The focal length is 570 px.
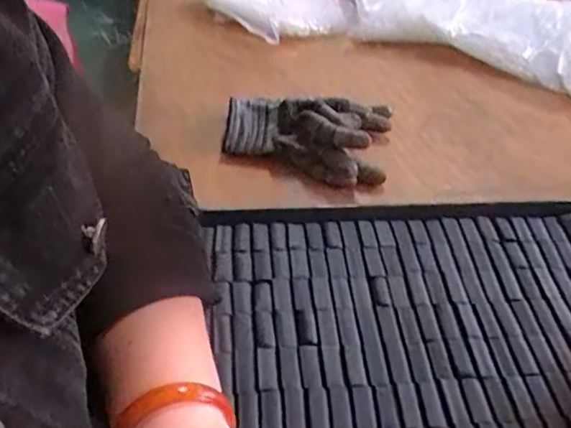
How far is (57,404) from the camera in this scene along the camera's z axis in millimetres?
245

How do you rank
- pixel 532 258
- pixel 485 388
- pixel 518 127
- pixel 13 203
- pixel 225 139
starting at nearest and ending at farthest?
pixel 13 203 < pixel 485 388 < pixel 532 258 < pixel 225 139 < pixel 518 127

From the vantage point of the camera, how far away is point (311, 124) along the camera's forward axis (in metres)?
0.556

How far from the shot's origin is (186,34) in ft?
2.595

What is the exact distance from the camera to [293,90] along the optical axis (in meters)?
0.692

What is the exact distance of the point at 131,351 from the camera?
0.295 meters

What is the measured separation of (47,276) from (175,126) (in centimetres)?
40.2

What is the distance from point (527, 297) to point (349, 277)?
13.8 centimetres

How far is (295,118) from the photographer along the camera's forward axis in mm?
572

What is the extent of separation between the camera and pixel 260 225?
1.598ft

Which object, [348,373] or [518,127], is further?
[518,127]

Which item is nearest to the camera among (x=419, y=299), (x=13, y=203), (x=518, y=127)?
(x=13, y=203)

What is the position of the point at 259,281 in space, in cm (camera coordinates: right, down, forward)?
(-2.0, 5.2, 44.0)

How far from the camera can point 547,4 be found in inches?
26.73

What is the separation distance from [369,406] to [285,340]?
74mm

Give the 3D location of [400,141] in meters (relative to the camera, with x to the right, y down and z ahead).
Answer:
(0.124, -0.079, 0.613)

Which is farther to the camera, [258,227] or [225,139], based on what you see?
[225,139]

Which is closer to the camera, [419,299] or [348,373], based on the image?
[348,373]

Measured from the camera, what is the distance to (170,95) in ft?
2.158

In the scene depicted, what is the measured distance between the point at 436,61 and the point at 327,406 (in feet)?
1.732

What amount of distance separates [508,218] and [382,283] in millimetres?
148

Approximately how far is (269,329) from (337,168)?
0.187 m

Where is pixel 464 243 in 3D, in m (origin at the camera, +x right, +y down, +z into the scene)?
(0.152, 0.025, 0.481)
